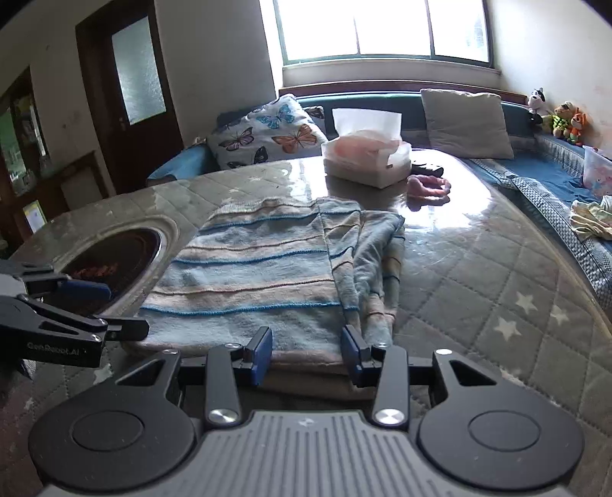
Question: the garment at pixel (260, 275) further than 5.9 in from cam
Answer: Yes

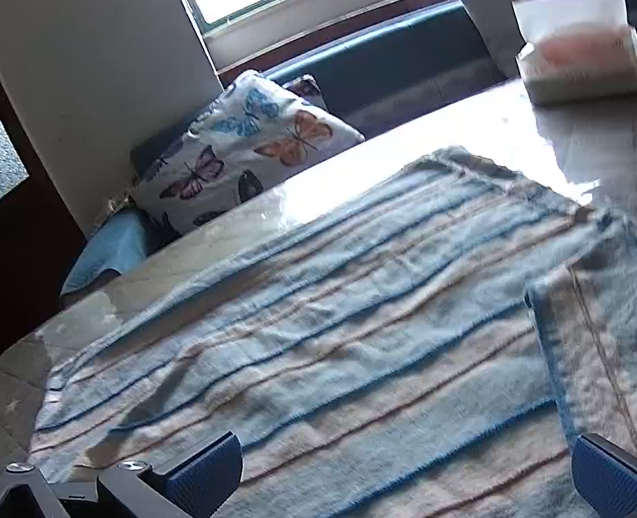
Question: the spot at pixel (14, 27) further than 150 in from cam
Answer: No

